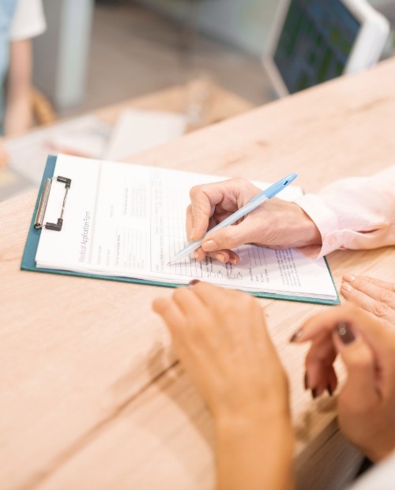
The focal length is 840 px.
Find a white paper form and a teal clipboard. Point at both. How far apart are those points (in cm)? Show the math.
White paper form: pixel (156, 231), depth ≈ 79.6 cm
Teal clipboard: pixel (35, 243), depth ≈ 74.9 cm
Difference across the image ≈ 10.7 cm
Depth difference = 79.6 - 74.9 = 4.7 cm
Distance = √(difference across the image² + depth difference²) = √(10.7² + 4.7²) = 11.7 cm
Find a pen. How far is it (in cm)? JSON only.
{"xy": [238, 214], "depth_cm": 77.6}
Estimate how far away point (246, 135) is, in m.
0.988
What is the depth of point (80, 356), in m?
0.670
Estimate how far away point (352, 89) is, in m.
1.157
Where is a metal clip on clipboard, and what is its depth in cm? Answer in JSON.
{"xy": [46, 201], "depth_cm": 78.7}
